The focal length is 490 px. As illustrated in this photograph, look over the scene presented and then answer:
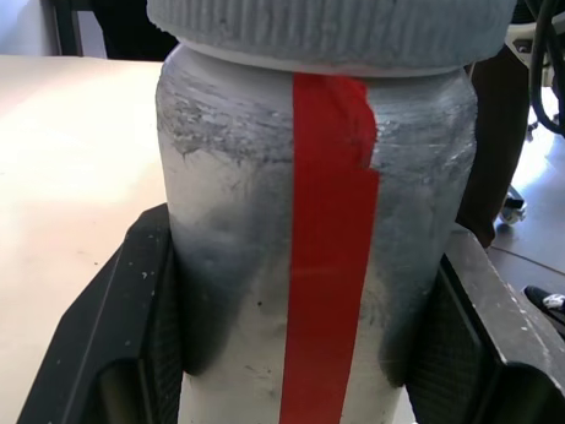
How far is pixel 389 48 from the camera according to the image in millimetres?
54

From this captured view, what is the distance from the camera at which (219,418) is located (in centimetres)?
8.1

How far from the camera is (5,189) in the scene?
0.355 metres

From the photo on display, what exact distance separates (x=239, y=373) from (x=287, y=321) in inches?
0.54

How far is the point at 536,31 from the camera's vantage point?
0.252m

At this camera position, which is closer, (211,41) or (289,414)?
(211,41)

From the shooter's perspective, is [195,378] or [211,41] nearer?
[211,41]

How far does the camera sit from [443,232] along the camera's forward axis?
0.067 metres

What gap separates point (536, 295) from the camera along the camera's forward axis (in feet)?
4.161

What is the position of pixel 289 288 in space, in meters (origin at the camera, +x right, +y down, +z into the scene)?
(0.001, 0.010, 0.064)

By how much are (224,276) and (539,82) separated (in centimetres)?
27.8

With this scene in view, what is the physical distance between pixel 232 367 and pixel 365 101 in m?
0.044

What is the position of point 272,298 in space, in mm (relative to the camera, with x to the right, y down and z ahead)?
(-1, 12, 65)

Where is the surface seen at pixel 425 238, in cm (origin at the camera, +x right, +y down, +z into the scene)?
(1.9, 0.3, 6.5)

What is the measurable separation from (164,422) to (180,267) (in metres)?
0.022

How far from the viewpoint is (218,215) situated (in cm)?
6.2

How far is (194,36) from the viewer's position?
0.057 metres

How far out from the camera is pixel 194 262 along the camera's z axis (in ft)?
0.226
